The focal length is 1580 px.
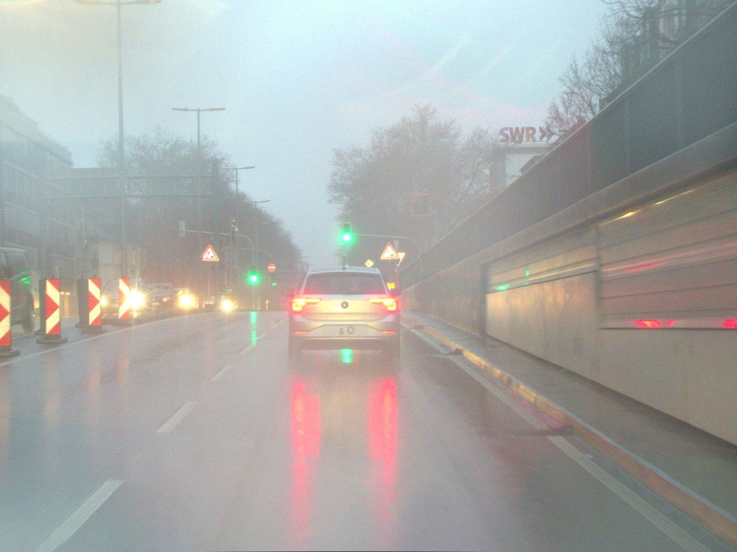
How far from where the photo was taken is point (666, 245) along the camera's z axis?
13368 mm

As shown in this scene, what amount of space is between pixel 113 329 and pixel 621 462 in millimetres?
23729

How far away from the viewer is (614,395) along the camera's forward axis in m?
16.2

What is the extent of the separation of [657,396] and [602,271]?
3.40 metres

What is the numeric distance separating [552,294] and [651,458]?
894 cm

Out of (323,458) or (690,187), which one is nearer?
(690,187)

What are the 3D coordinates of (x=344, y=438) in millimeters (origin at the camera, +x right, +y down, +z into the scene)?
(-347, 2321, 22716)

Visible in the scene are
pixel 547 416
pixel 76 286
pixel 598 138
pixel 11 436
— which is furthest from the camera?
pixel 76 286

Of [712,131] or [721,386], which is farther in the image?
[712,131]

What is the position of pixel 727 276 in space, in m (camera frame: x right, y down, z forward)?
(2.57, 0.01, 11.37)

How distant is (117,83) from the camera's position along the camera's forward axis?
95.0 feet

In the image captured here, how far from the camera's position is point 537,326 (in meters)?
22.4

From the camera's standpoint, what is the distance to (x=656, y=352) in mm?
13917

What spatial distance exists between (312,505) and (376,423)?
148 cm

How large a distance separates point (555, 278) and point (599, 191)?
8.42 feet

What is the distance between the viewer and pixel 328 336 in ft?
74.4

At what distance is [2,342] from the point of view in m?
24.4

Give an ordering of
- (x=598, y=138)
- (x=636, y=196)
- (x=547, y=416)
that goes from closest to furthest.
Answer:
(x=636, y=196) → (x=547, y=416) → (x=598, y=138)

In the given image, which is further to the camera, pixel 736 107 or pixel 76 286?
pixel 76 286

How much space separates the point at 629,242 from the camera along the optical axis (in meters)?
15.2

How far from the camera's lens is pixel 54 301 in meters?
29.0

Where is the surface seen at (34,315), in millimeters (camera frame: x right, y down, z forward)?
(-5203, 618, 24526)

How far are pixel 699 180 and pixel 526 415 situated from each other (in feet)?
16.1
